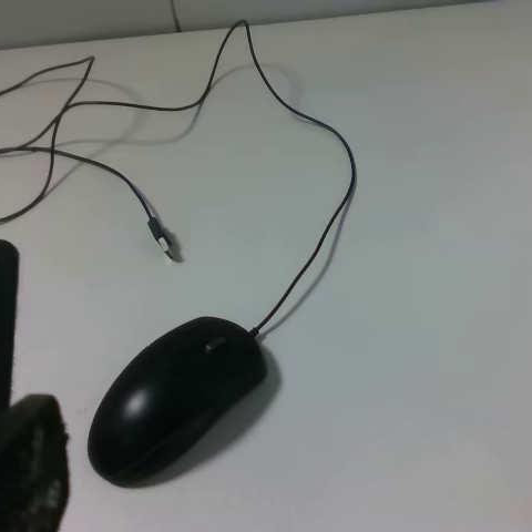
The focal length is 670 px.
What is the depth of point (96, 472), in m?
0.369
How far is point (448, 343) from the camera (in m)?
0.425
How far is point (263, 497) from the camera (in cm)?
36.9
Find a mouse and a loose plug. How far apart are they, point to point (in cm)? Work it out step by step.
Mouse: at (177, 397), depth ~ 36.7 cm
Loose plug: at (166, 245), depth ~ 47.2 cm
Offset in the image plane ~ 9.0 cm
Depth offset = 47.2 - 36.7 = 10.5 cm
Total distance = sqrt(offset in the image plane**2 + depth offset**2) = sqrt(9.0**2 + 10.5**2) = 13.8 cm
